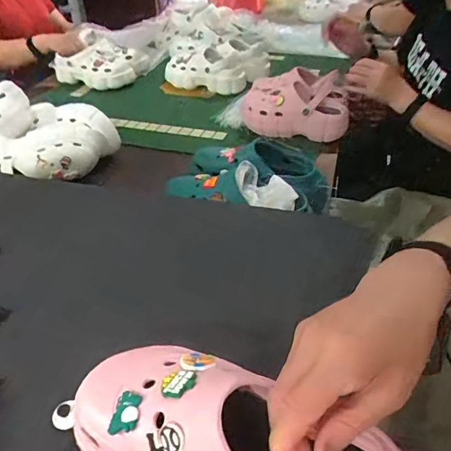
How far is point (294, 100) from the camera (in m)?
0.97
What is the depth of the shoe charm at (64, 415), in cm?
37.0
